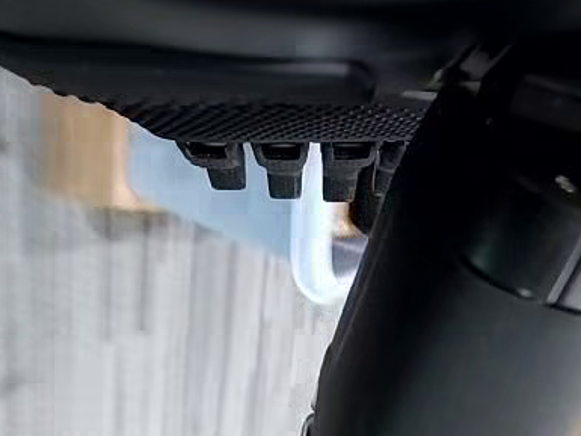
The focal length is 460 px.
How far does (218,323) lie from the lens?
107.6 cm

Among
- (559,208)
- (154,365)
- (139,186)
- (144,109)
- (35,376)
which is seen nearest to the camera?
(559,208)

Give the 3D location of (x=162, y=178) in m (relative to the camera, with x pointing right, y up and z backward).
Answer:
(-0.145, 0.044, -0.529)

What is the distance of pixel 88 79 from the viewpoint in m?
0.066

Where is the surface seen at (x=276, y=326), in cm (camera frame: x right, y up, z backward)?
(-3.7, -30.8, -127.8)

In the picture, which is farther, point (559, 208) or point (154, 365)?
point (154, 365)

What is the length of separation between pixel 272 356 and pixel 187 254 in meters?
0.504

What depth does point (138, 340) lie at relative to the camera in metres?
0.899

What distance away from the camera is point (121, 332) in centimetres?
86.5

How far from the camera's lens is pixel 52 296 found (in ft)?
2.428

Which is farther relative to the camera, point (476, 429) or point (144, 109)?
point (144, 109)

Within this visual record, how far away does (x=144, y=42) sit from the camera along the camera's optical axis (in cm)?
5.9

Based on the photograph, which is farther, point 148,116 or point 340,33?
point 148,116

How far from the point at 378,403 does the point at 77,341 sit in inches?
33.14

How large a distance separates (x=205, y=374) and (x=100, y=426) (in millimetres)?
264

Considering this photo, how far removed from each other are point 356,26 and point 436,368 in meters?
0.044

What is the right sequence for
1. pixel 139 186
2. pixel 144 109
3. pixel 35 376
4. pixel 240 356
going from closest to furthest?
pixel 144 109
pixel 139 186
pixel 35 376
pixel 240 356

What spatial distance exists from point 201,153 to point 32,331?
717 millimetres

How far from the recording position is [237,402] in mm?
1215

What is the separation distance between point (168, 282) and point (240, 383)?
1.417 ft

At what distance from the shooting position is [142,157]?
1.807ft

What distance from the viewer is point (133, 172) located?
57.1 cm

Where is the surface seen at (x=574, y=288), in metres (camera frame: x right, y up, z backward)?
(0.032, -0.008, -0.050)
